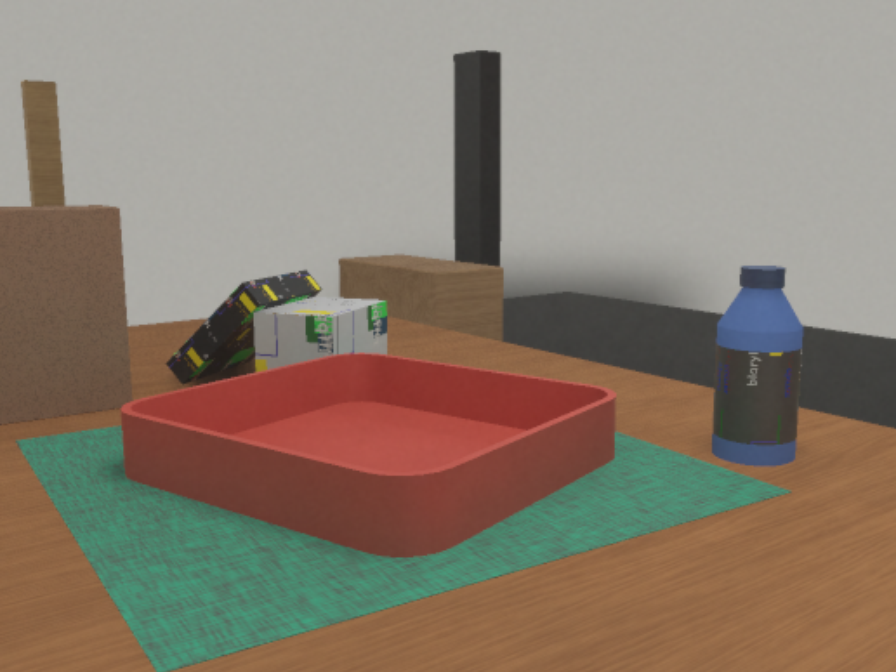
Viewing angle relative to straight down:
80 degrees
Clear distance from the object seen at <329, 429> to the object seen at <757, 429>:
7 cm
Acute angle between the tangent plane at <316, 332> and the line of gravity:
0 degrees
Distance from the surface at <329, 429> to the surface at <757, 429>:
32 cm
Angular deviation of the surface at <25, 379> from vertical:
0 degrees
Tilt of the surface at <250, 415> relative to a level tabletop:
90 degrees
